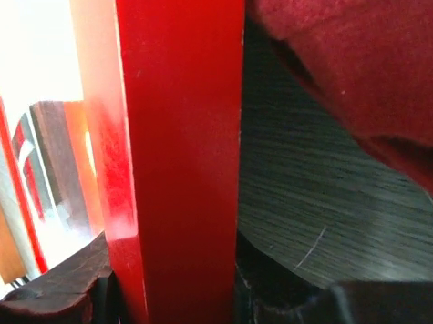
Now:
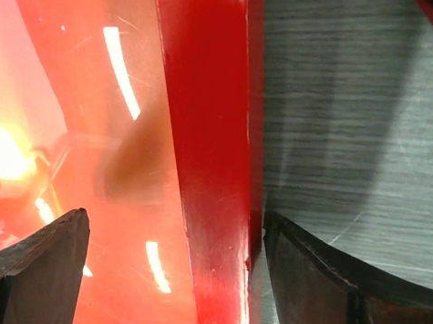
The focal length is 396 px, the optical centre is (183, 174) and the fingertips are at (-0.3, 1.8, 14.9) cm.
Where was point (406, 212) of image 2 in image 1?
[362, 235]
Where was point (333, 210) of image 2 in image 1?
[302, 220]
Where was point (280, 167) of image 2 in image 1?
[257, 170]
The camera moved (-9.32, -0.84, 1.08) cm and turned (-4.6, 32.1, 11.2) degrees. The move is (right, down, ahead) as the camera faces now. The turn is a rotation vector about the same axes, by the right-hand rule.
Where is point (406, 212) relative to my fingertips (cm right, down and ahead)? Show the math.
Same point in image 1: (362, 235)
Lens distortion: small
Corrected for the turn = (362, 235) rotated by (4.6, -32.1, -11.2) degrees = (134, 187)
Disparity in x = 134 − 406 = -272 px
Pixels from centre = 134 − 183 = -49 px
Depth = (focal length × move right − pixels from centre × move ahead) / disparity = (396 × (-9.32) − (-49) × 1.08) / (-272) = (-3690.72 − (-52.92)) / (-272) = -3637.8 / (-272) = 13.4 cm
Right of the camera = (x − centre x) × depth / focal length = (406 − 183) × 13.4 / 396 = 7.5 cm
Down from the camera = (y − centre y) × depth / focal length = (212 − 174) × 13.4 / 396 = 1.3 cm
Offset = (right, down, depth) − fingertips = (7.5, 1.3, 13.4) − (-0.3, 1.8, 14.9) = (7.8, -0.5, -1.5) cm
Between the fingers? no
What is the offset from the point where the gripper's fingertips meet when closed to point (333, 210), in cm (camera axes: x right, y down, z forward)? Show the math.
Same point in image 1: (302, 220)
Lens distortion: small
Corrected for the turn = (302, 220) rotated by (4.6, -32.1, -11.2) degrees = (79, 185)
Disparity in x = 79 − 333 = -254 px
Pixels from centre = 79 − 183 = -104 px
Depth = (focal length × move right − pixels from centre × move ahead) / disparity = (396 × (-9.32) − (-104) × 1.08) / (-254) = (-3690.72 − (-112.32)) / (-254) = -3578.4 / (-254) = 14.1 cm
Right of the camera = (x − centre x) × depth / focal length = (333 − 183) × 14.1 / 396 = 5.3 cm
Down from the camera = (y − centre y) × depth / focal length = (210 − 174) × 14.1 / 396 = 1.3 cm
Offset = (right, down, depth) − fingertips = (5.3, 1.3, 14.1) − (-0.3, 1.8, 14.9) = (5.6, -0.5, -0.8) cm
Between the fingers? no
